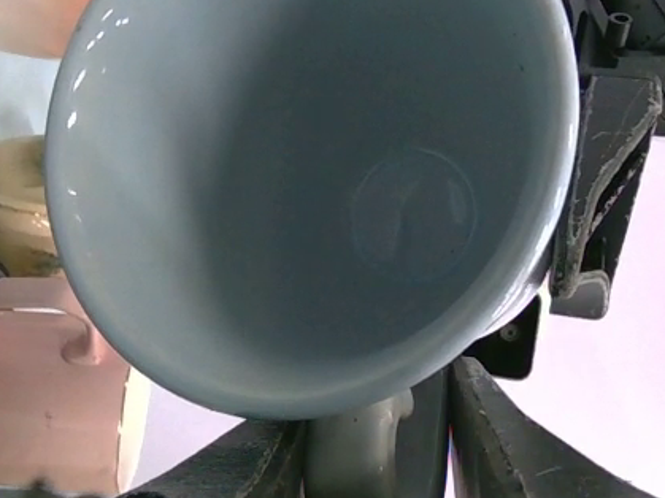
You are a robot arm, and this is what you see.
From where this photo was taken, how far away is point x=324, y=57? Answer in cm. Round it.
Its depth is about 13 centimeters.
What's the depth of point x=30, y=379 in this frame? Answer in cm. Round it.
Close to 29 centimeters.
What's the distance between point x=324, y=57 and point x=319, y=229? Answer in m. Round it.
Close to 0.04 meters.
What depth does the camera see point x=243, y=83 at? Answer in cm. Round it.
It's 13 centimeters away.
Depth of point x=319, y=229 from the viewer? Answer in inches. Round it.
It's 6 inches away.
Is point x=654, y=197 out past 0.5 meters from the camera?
Yes.
